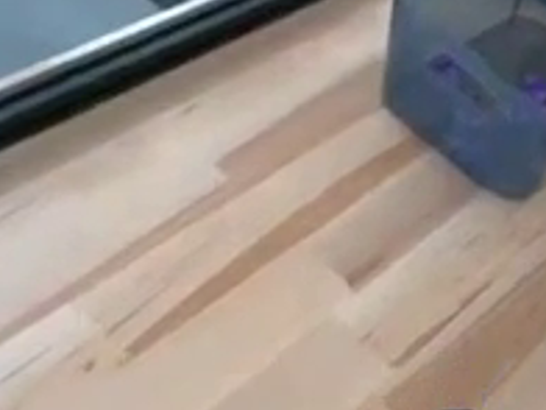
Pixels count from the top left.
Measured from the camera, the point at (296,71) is 60.0 centimetres away.
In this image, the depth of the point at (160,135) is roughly 54.3 centimetres.
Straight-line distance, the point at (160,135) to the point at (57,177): 6.2 centimetres.
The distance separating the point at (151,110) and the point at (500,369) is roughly 24.9 centimetres.
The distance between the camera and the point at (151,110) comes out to 55.6 centimetres.
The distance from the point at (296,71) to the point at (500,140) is 14.5 centimetres.
